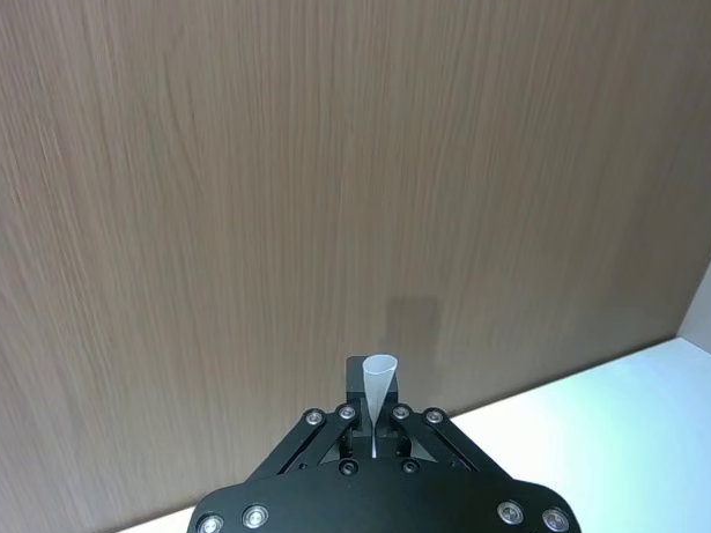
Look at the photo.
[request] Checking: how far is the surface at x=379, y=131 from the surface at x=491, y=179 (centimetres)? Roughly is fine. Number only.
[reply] 12
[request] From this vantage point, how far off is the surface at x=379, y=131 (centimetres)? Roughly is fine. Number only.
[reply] 32
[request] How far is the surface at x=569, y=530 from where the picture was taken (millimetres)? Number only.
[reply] 108
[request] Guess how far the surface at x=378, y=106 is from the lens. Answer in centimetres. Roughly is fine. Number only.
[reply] 31
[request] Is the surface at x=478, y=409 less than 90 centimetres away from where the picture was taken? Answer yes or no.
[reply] Yes.
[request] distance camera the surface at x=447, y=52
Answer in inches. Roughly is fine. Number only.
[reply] 12
